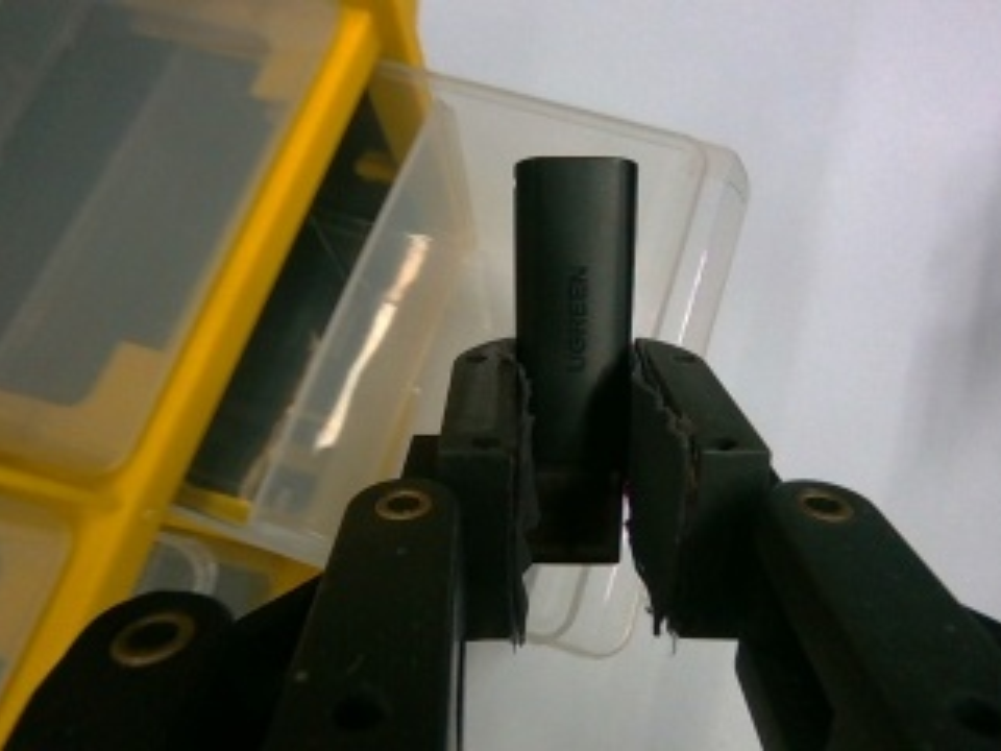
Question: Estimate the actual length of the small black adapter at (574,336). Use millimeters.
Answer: 54 millimeters

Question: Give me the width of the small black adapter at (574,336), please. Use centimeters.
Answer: 1.4 centimeters

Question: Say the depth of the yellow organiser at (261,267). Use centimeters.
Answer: 14.5 centimeters

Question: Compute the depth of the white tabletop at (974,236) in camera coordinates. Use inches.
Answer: 10.2 inches

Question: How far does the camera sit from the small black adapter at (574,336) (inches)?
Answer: 3.5 inches

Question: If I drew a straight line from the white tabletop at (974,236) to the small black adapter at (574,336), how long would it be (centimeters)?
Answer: 24.7 centimeters

